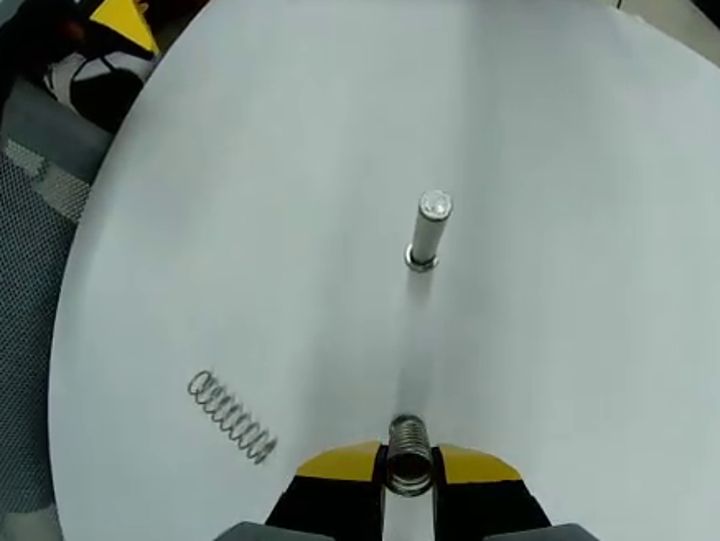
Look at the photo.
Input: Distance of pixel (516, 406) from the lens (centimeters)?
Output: 14.8 cm
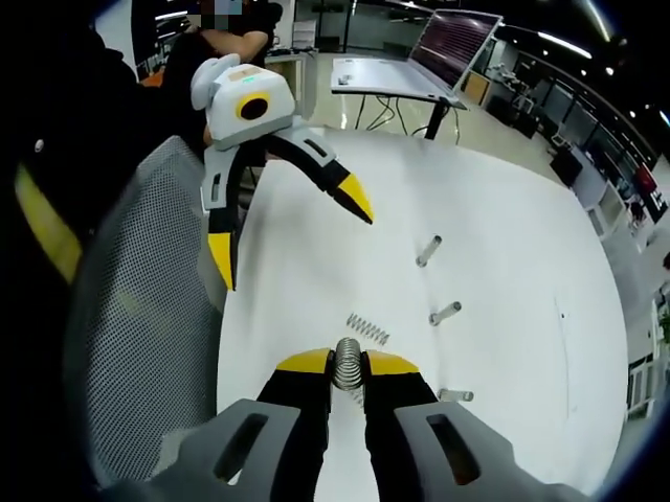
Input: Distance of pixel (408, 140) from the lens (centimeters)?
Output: 47.8 cm
